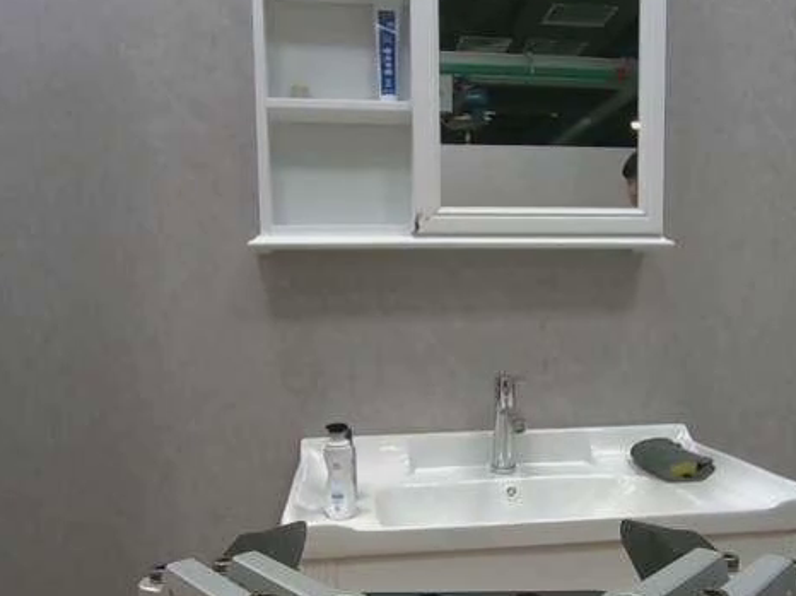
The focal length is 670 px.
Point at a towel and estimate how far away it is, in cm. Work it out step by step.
Location: (672, 458)
Opposite edges: (634, 445), (704, 478)
Span in pixels = sqrt((704 - 634)**2 + (478 - 445)**2) = 77 px
True span ~ 14.6 cm
Depth = focal length * true span / span in pixels = 670 * 14.6 / 77 = 127.0 cm
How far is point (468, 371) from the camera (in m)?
1.386
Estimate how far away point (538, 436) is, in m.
1.391
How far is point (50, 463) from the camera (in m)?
1.292
